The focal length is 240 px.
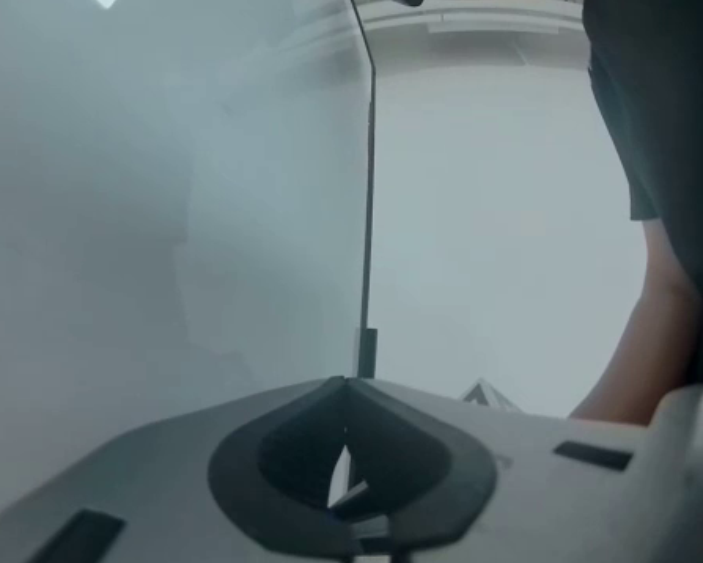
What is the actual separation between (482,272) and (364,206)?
68.0cm

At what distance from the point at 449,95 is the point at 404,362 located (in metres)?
1.40

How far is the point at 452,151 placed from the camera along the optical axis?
3.191 feet

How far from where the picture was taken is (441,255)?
34.91 inches

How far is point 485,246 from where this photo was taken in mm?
846

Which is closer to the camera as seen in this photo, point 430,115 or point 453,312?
point 453,312

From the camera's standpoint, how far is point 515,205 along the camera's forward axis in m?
0.84

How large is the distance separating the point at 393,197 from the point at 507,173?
20.67 inches

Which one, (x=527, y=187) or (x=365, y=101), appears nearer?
(x=365, y=101)

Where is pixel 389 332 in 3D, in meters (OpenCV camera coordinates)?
(0.141, 0.192, 0.878)

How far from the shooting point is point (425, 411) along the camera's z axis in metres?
0.07

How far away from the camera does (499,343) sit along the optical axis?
29.85 inches

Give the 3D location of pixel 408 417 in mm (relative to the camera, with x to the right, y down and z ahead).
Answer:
(18, 44, 71)

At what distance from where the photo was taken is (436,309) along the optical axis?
84.9cm

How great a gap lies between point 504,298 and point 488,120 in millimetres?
906

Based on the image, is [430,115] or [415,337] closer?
[415,337]

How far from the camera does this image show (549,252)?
30.12 inches

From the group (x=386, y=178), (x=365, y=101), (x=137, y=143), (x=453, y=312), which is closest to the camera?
(x=137, y=143)

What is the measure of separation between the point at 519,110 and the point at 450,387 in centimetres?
138.4

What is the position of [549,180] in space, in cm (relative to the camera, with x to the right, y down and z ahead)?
(87.8, -42.8, 81.4)

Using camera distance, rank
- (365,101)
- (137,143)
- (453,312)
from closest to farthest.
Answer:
1. (137,143)
2. (365,101)
3. (453,312)

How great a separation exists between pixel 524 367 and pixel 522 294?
0.846 feet

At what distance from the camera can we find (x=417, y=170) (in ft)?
3.28
